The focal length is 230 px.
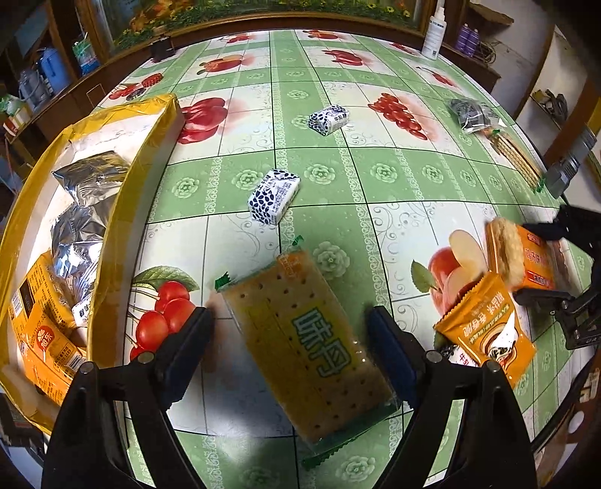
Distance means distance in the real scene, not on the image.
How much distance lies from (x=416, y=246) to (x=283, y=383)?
11.5 cm

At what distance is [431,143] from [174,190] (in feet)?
0.79

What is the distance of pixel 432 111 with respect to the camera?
8.61 inches

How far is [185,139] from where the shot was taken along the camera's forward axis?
18.5 centimetres

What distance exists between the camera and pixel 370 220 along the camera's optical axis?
0.14 metres

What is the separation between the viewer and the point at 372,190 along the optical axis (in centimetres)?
15.5

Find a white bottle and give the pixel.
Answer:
(433,32)

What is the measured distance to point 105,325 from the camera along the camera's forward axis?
0.297 feet

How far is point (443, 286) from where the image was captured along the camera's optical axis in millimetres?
124

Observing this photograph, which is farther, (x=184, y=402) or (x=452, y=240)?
(x=452, y=240)

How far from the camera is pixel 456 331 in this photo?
10.0cm

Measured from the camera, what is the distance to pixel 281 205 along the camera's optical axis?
0.13m

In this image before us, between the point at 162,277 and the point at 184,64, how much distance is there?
41.8 centimetres

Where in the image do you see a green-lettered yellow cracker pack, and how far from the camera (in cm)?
(308,350), 9.6 cm

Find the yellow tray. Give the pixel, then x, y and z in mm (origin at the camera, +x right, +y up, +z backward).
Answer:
(124, 210), at (-100, 22, -114)

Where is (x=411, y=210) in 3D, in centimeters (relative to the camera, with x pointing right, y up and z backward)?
(8.8, 2.6, -14.8)

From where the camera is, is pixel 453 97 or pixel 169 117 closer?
pixel 169 117

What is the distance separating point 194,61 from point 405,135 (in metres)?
0.39

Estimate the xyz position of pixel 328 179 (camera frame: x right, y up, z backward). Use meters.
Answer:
(0.028, 0.048, -0.159)

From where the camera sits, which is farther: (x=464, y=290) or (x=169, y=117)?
(x=169, y=117)
